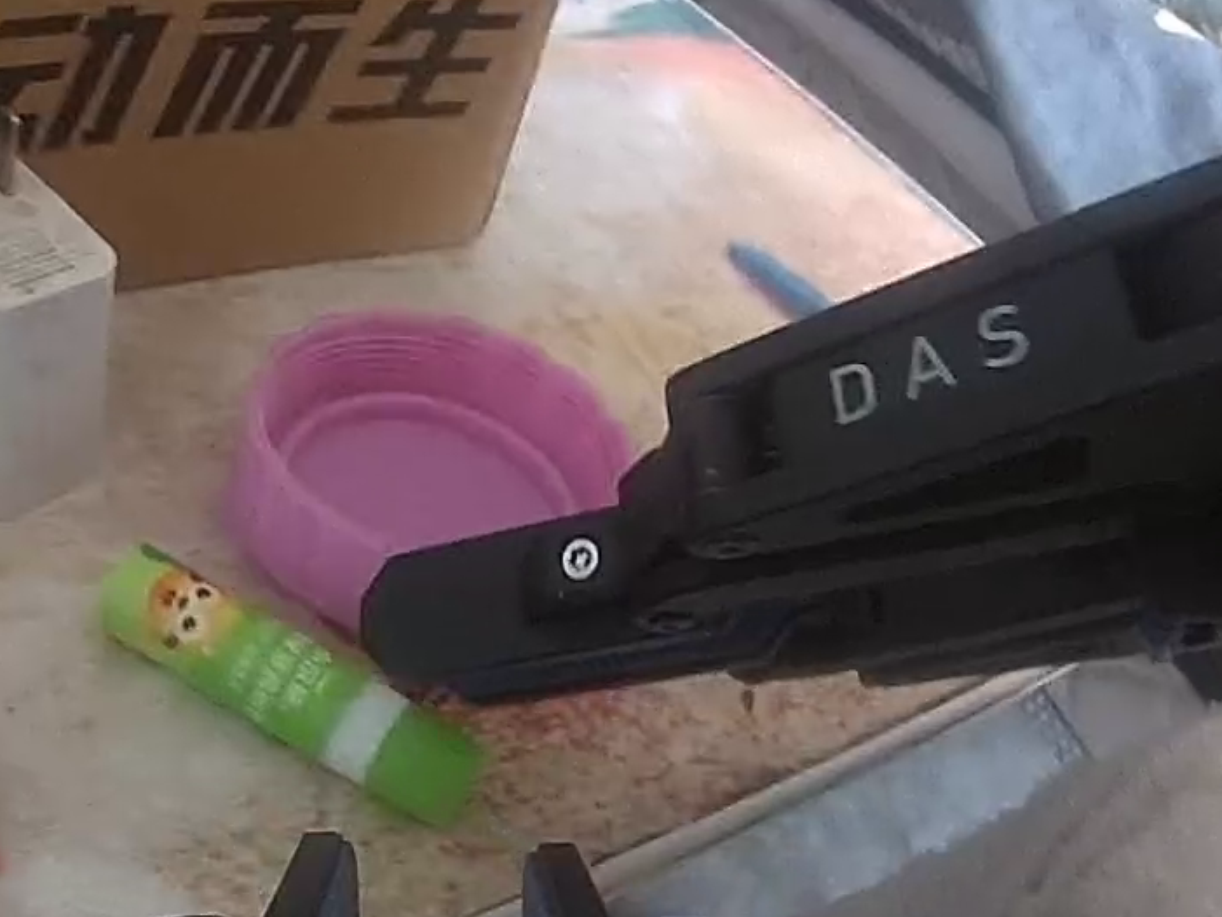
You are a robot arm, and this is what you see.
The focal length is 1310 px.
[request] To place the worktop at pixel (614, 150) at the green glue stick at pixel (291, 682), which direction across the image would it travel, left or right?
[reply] left
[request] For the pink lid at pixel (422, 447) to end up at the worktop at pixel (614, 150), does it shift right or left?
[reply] right
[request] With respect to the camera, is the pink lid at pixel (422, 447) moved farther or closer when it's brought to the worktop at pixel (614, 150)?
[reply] farther
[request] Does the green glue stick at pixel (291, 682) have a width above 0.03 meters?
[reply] No.
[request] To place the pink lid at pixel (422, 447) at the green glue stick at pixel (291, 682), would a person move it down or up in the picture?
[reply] down
